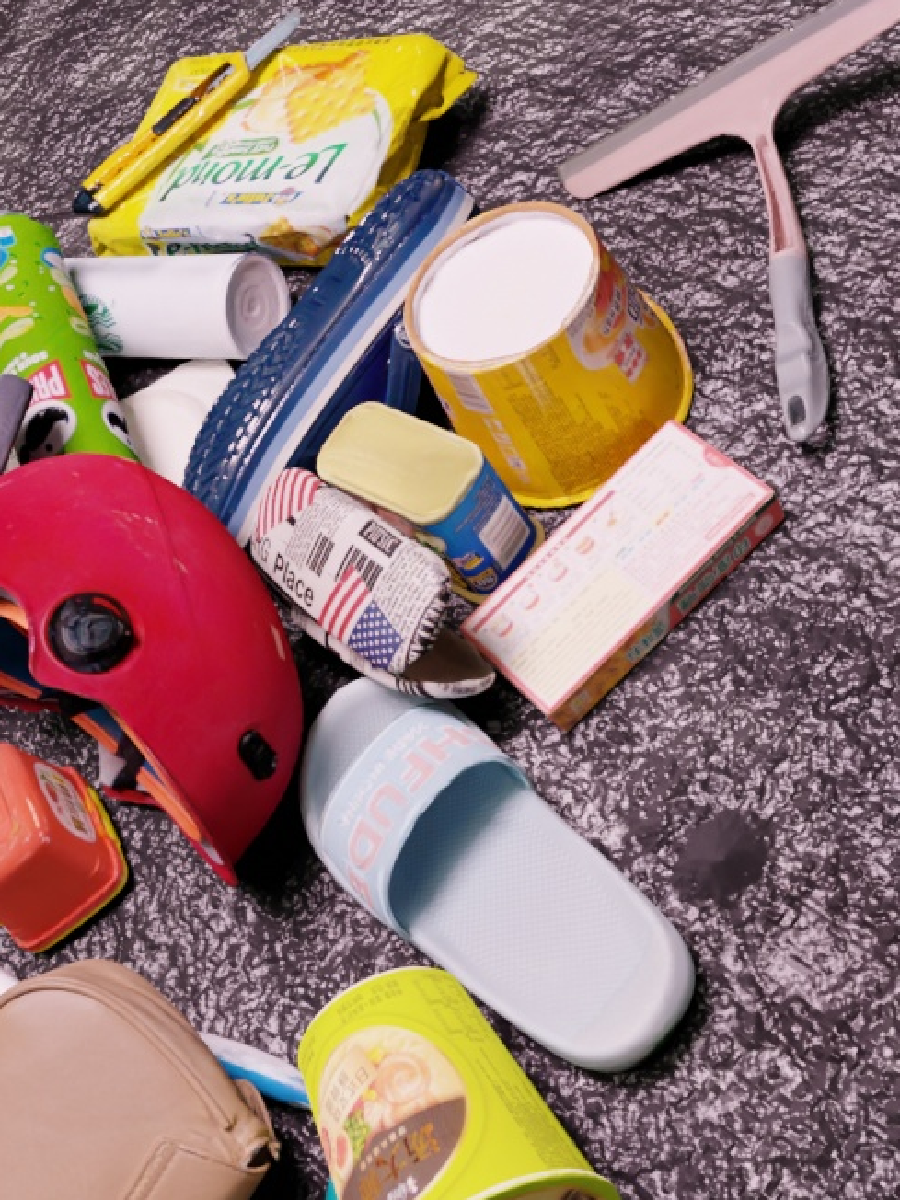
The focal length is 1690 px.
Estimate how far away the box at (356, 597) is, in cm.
85.3
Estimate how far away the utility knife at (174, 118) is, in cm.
110.5
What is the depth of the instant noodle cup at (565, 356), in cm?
89.3
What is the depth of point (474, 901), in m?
0.743
